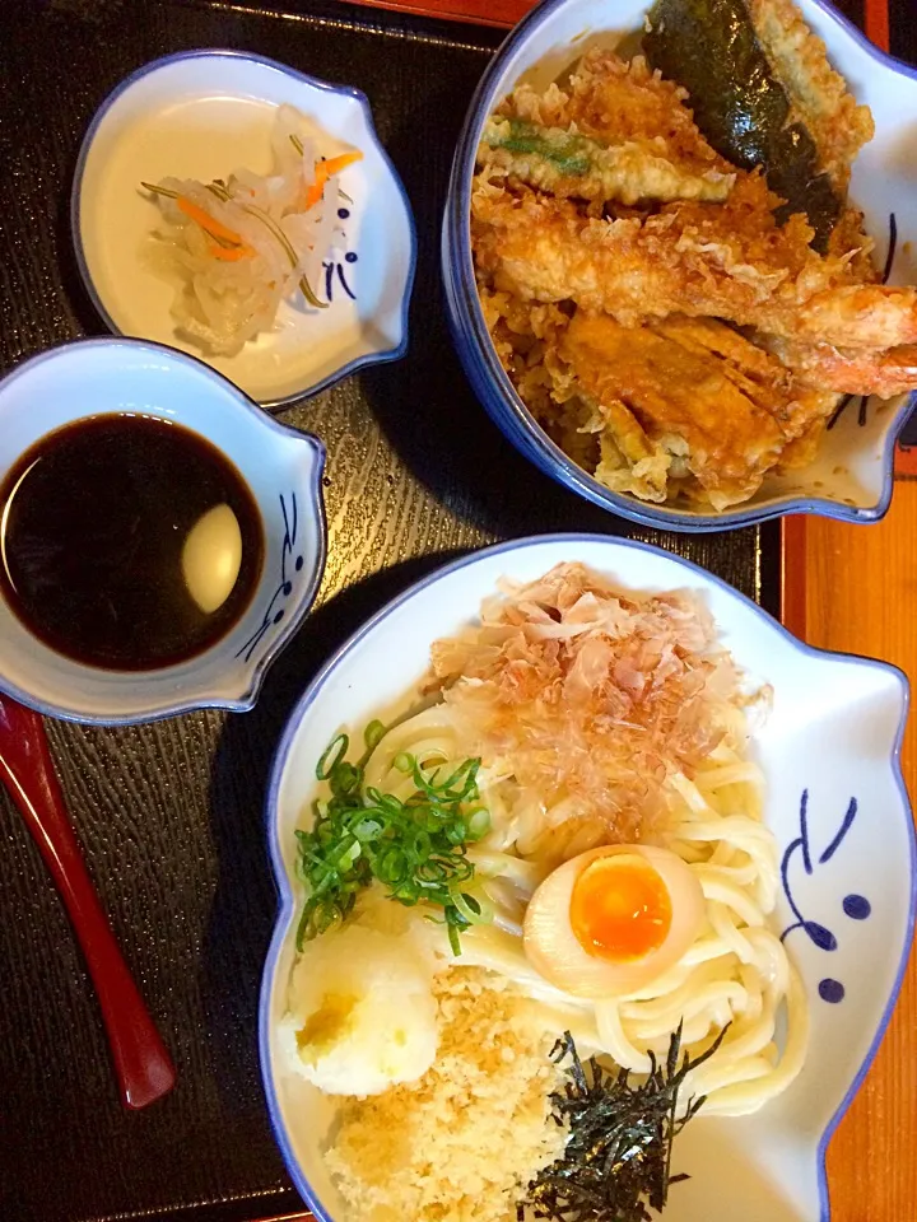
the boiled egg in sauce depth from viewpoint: 326 millimetres.
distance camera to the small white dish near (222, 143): 343 millimetres.
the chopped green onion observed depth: 320 millimetres.
